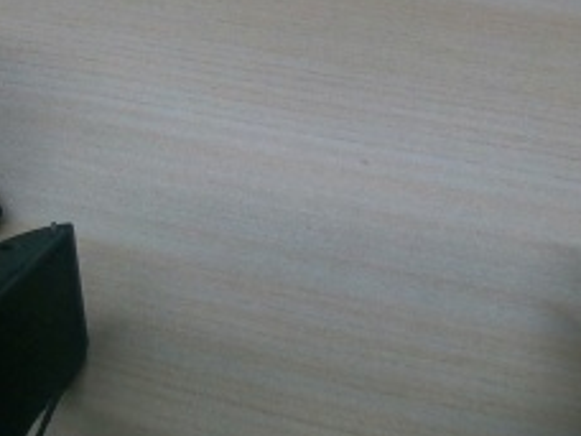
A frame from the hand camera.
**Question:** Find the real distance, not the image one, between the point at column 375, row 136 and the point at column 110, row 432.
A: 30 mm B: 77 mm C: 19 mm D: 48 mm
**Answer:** B

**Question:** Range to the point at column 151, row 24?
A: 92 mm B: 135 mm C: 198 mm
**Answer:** B

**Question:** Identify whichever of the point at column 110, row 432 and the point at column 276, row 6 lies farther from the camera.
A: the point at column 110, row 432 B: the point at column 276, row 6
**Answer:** B

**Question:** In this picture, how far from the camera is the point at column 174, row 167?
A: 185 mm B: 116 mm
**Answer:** B

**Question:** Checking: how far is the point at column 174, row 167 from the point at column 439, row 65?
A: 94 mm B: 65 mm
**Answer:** B

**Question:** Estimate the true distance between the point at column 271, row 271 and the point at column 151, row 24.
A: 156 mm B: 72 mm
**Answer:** B

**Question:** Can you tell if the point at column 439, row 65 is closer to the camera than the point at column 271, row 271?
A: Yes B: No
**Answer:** B

